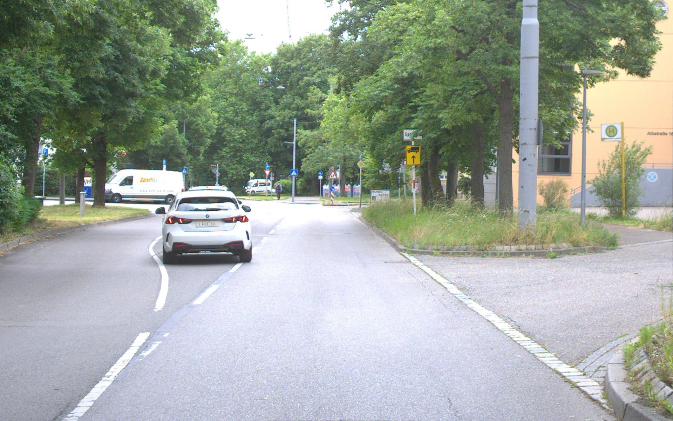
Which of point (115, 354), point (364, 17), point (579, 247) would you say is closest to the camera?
point (115, 354)

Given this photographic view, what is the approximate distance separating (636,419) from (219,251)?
16.3 m

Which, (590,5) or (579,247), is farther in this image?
(590,5)

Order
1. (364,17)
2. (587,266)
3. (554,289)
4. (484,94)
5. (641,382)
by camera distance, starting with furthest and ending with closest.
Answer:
(364,17) → (484,94) → (587,266) → (554,289) → (641,382)

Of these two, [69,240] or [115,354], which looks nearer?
[115,354]

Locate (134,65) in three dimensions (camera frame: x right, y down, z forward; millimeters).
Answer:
(-6629, -4624, 39802)

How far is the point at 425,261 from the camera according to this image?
24414mm

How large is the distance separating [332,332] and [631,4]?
58.8 ft

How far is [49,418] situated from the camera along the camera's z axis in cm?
810

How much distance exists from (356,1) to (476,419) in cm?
3452

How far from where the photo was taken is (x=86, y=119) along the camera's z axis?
147 ft

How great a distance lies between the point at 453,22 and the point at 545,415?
1997 centimetres

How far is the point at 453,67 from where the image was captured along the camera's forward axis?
31373 millimetres

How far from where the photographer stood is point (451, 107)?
114 ft

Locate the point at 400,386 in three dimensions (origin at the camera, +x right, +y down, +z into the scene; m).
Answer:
(0.52, 1.40, 9.39)

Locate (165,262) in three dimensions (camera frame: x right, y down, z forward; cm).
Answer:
(-341, 113, 2428)

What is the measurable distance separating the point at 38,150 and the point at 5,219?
10945 millimetres

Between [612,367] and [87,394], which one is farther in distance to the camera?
[612,367]

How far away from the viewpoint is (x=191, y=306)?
15.4 metres

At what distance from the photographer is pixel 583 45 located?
30.1m

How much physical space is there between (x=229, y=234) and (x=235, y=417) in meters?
15.4

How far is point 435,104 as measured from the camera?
38.8m

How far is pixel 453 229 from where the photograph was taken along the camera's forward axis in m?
28.1
